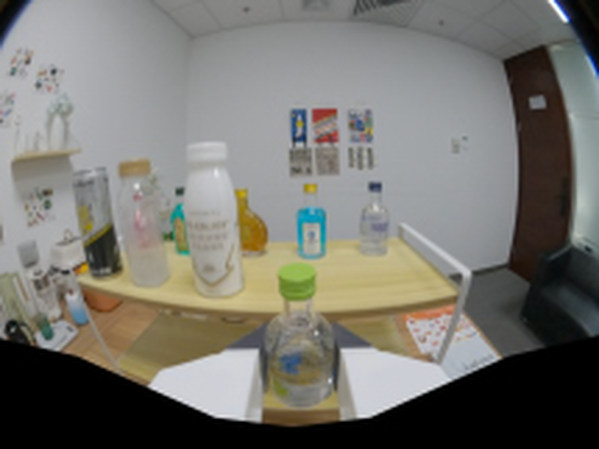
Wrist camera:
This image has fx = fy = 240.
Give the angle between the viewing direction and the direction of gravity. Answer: 75°
